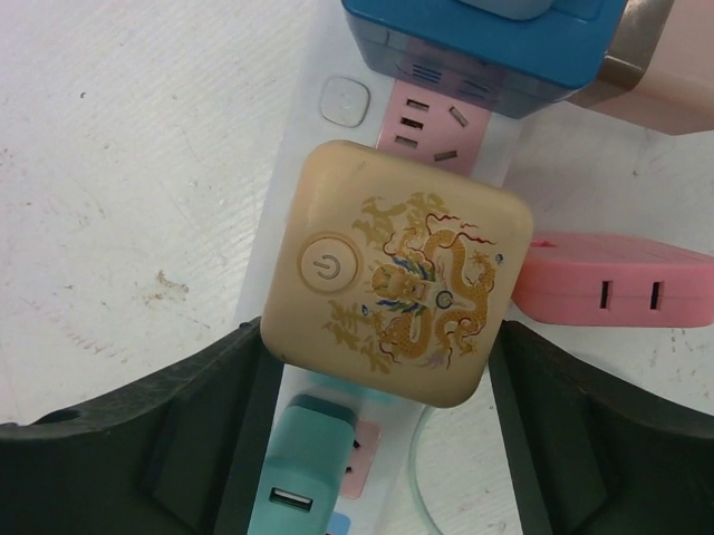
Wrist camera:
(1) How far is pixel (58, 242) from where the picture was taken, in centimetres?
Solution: 22.2 centimetres.
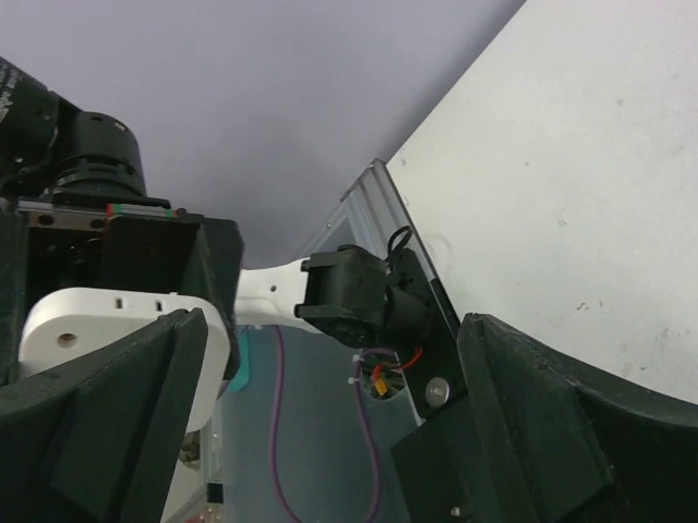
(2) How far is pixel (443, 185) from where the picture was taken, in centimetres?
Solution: 58.3 centimetres.
